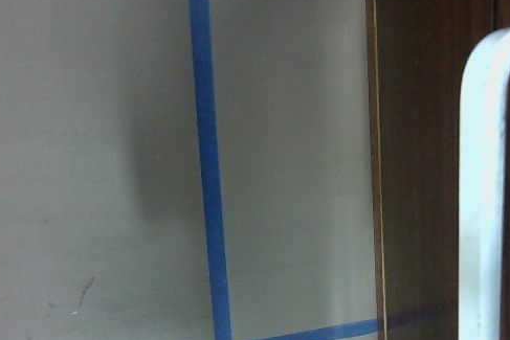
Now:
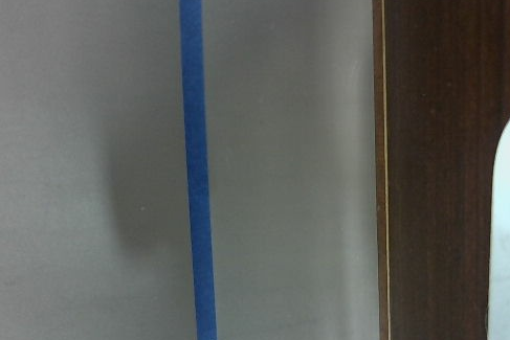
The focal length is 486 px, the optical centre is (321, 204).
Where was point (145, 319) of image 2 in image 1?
[162, 256]
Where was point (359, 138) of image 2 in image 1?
[354, 93]
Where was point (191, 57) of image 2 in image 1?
[198, 18]
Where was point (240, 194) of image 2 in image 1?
[245, 144]
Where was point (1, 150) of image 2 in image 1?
[34, 102]
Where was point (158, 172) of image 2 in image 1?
[172, 123]
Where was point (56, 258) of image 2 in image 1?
[83, 200]
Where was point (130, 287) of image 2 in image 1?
[149, 227]
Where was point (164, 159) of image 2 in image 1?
[177, 112]
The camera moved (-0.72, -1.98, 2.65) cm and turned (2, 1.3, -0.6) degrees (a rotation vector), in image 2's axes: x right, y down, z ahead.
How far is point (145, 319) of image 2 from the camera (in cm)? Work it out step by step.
Same point in image 1: (162, 256)
Lens distortion: small
Without the rotation = (162, 256) rotated by (-2, -1.3, 0.6) degrees = (148, 272)
Shift in y = 272 - 319 = -47 px
Pixels from centre = 272 - 204 = 68 px
Depth = (focal length * move down - pixels from centre * move ahead) / shift = (486 * (-1.98) - 68 * 2.65) / (-47) = (-962.28 - 180.2) / (-47) = -1142.48 / (-47) = 24.3 cm
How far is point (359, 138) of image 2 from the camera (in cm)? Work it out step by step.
Same point in image 1: (354, 93)
Lens distortion: small
Without the rotation = (354, 93) rotated by (-2, -1.3, 0.6) degrees = (344, 111)
Shift in y = 111 - 138 = -27 px
Pixels from centre = 111 - 204 = -93 px
Depth = (focal length * move down - pixels from centre * move ahead) / shift = (486 * (-1.98) - (-93) * 2.65) / (-27) = (-962.28 - (-246.45)) / (-27) = -715.83 / (-27) = 26.5 cm
